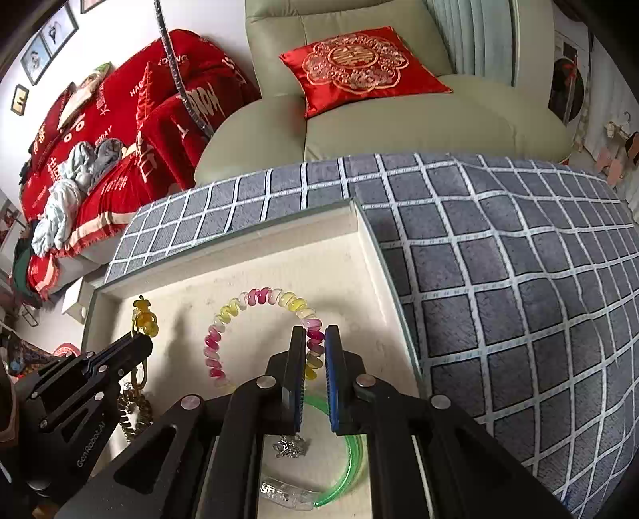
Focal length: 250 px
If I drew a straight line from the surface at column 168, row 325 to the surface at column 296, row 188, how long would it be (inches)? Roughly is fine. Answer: 7
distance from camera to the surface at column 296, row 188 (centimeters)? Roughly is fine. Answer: 23
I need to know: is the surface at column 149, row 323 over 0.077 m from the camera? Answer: yes
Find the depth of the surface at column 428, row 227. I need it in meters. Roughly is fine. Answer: 0.17
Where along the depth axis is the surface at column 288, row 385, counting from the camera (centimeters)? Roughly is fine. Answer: 7
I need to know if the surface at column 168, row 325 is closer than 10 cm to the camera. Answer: no
